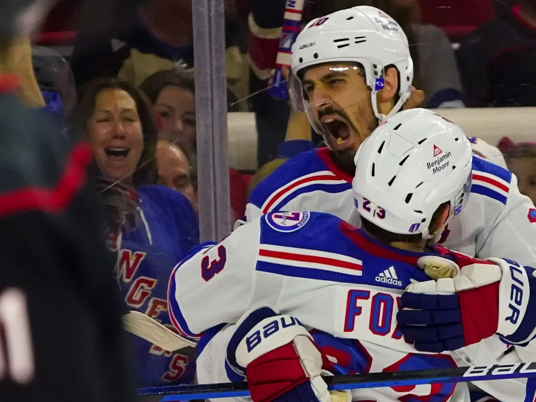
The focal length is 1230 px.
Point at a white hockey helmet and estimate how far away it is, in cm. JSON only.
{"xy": [412, 171], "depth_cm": 242.0}
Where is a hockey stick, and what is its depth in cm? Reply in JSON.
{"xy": [154, 332], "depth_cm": 294.1}
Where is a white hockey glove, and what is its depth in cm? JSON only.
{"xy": [472, 304], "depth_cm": 242.1}
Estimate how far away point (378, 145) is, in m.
2.465
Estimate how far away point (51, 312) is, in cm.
157.7
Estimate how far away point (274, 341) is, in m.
2.408
